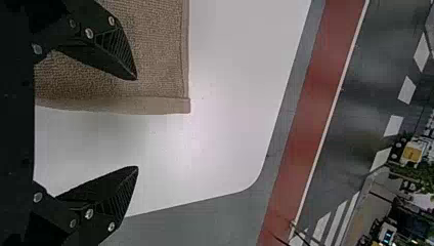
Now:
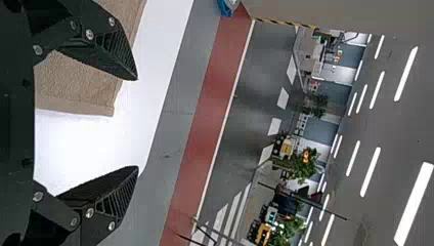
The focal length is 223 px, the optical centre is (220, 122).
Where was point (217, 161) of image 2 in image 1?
[319, 164]
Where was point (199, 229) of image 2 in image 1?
[297, 234]
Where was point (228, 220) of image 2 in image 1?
[331, 231]
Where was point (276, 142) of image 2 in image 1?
[396, 146]
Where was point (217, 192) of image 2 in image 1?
[318, 198]
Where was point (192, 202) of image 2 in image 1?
[291, 206]
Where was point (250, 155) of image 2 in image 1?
[358, 159]
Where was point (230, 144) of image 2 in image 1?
[335, 145]
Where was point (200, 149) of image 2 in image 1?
[300, 149]
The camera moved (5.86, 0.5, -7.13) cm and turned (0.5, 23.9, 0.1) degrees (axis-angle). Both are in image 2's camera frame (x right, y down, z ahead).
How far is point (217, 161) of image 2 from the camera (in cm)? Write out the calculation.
Same point in image 1: (319, 164)
Lens distortion: small
Without the rotation = (319, 164) rotated by (-0.5, -23.9, -0.1) degrees = (220, 162)
Disparity in x = 220 - 217 = 3 px, too small to triangulate
Depth ≈ 332.7 cm
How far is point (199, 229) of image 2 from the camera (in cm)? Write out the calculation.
Same point in image 1: (297, 234)
Lens distortion: small
Without the rotation = (297, 234) rotated by (-0.5, -23.9, -0.1) degrees = (201, 231)
Disparity in x = 201 - 199 = 2 px, too small to triangulate
Depth ≈ 333.2 cm
